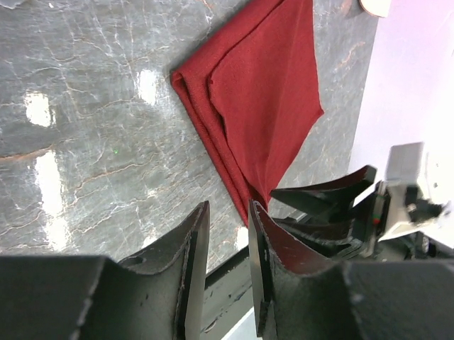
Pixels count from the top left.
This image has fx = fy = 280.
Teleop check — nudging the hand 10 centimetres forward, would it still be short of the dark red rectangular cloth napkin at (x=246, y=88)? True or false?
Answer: True.
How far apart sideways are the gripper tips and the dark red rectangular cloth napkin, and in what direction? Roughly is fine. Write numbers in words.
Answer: Right two centimetres.
